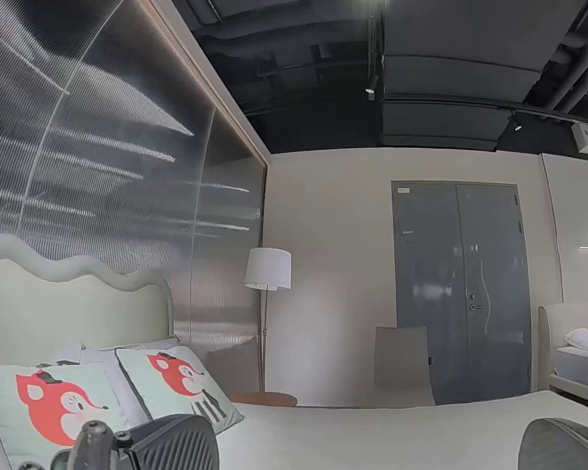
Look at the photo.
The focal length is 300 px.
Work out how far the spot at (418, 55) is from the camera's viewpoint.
185 centimetres

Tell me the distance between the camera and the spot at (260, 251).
225 centimetres

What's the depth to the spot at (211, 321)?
205 centimetres

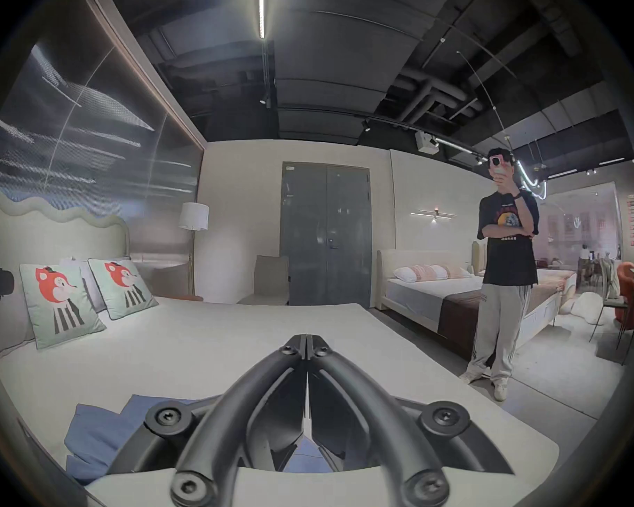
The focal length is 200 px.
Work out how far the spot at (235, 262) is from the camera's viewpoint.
278 centimetres

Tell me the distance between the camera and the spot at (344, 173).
303 centimetres

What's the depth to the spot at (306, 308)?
131 centimetres

